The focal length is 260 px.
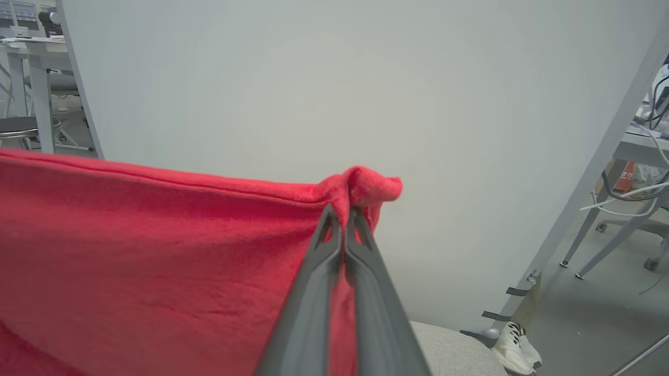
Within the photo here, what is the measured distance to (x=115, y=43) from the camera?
587 mm

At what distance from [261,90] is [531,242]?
65.9 cm

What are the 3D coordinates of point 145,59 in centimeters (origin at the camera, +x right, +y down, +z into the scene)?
(-44.8, -30.6, 58.7)

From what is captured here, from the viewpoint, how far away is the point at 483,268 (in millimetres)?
587

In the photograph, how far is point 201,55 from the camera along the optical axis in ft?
1.800

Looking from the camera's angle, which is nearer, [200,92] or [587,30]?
[587,30]

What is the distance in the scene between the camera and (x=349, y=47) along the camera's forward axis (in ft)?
1.542

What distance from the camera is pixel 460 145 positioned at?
19.32 inches

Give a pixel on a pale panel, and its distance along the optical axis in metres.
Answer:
(314,79), 0.510 metres

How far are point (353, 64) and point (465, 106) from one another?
0.219 meters

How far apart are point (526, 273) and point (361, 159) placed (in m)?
0.452

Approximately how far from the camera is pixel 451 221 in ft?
1.832

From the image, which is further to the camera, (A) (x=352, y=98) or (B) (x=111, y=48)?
(B) (x=111, y=48)

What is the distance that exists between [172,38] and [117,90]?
0.783 ft

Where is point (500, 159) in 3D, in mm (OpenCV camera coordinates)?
(315, -55, 480)

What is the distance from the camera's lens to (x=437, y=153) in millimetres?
507

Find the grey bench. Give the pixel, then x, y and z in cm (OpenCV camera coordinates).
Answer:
[449,355], at (20.5, 29.8, 44.8)

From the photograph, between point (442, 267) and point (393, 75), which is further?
point (442, 267)

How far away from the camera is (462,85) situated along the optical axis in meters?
0.447

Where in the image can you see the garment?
[157, 251]
